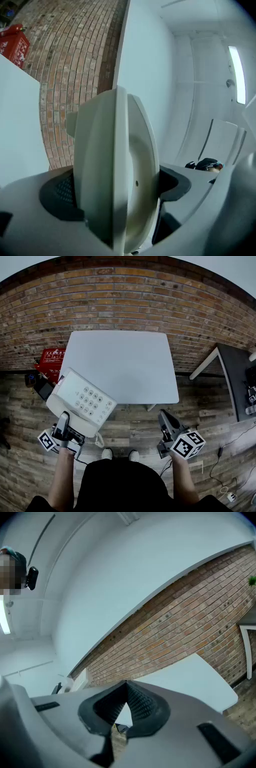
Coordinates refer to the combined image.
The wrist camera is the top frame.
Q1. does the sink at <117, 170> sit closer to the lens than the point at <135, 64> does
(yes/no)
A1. yes

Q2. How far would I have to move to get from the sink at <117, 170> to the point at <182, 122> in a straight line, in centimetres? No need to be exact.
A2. around 196 centimetres

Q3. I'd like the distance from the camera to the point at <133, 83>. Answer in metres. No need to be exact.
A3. around 0.75 metres

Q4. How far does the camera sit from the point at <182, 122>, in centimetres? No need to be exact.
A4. around 156 centimetres

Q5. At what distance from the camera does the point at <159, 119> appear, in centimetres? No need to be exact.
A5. around 137 centimetres

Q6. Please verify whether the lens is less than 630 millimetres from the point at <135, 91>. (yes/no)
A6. no

